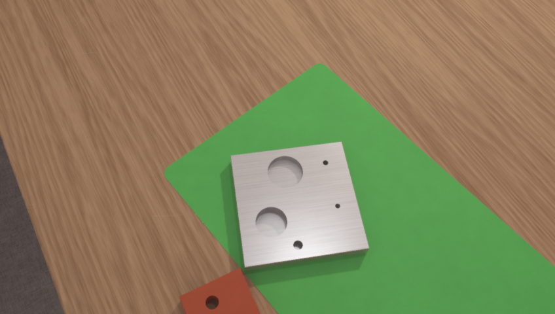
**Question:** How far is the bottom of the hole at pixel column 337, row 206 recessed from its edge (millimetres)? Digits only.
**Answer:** 9

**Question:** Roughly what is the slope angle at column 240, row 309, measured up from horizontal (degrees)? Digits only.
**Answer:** 0

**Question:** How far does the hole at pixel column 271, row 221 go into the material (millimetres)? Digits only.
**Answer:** 12

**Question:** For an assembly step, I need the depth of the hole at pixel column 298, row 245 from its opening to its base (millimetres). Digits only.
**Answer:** 13

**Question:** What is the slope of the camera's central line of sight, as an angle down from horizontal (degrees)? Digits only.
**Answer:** 62

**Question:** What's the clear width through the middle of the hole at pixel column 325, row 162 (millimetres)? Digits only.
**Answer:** 6

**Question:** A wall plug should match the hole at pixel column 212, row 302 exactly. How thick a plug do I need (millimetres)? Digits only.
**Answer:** 12

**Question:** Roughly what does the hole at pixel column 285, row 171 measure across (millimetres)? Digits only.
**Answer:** 37

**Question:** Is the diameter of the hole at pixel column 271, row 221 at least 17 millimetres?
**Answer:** yes

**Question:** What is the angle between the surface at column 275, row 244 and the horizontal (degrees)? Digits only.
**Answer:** 0

